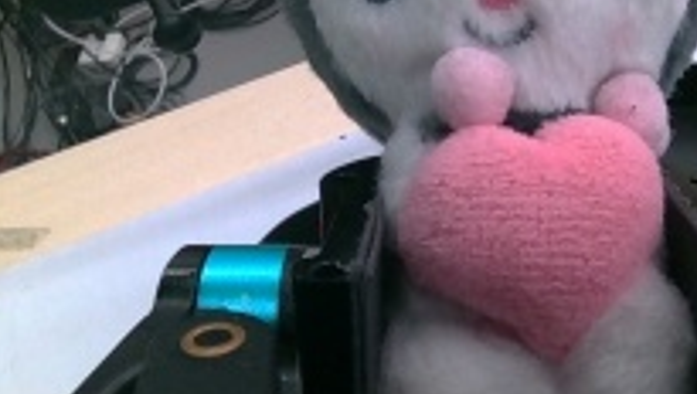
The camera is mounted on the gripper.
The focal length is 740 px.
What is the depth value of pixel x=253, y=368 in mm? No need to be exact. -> 69
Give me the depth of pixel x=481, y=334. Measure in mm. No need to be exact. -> 77
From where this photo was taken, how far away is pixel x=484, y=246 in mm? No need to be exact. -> 69
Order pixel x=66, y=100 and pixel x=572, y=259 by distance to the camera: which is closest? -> pixel x=572, y=259
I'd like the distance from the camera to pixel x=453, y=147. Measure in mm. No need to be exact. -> 71
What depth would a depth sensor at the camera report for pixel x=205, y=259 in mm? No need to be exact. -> 88
